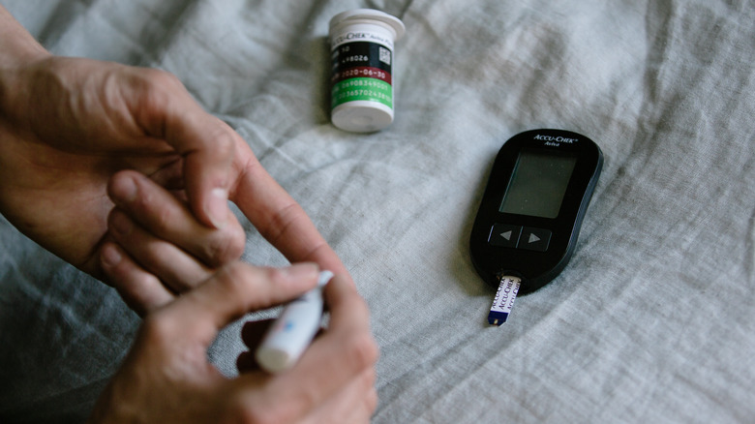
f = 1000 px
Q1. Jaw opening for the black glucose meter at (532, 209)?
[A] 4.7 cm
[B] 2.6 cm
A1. [A]

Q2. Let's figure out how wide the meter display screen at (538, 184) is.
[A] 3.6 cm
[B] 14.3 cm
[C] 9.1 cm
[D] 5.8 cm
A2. [A]

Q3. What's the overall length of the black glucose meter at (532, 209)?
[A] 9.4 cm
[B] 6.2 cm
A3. [A]

